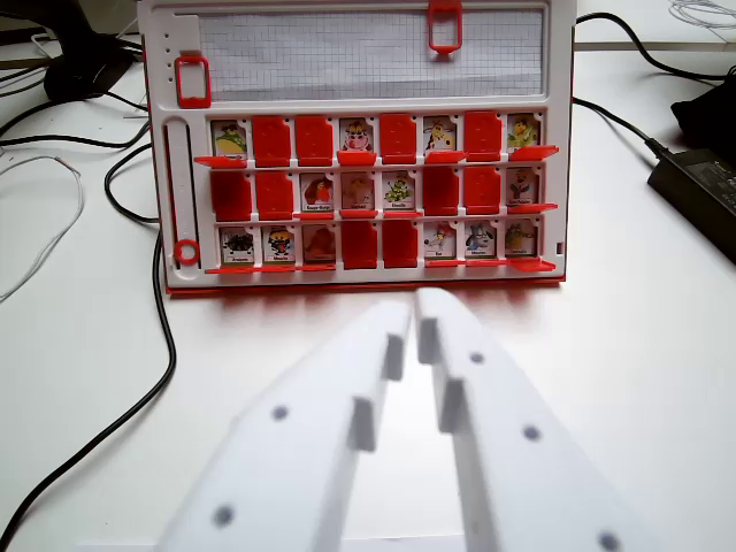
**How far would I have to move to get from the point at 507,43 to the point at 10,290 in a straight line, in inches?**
16.6

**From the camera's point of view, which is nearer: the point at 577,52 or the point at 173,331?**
point at 173,331

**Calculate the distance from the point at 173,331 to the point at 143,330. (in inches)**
0.8

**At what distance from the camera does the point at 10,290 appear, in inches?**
12.2

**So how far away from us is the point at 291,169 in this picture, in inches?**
11.5

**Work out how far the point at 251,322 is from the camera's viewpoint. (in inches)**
11.6

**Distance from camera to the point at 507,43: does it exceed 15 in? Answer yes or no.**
No.

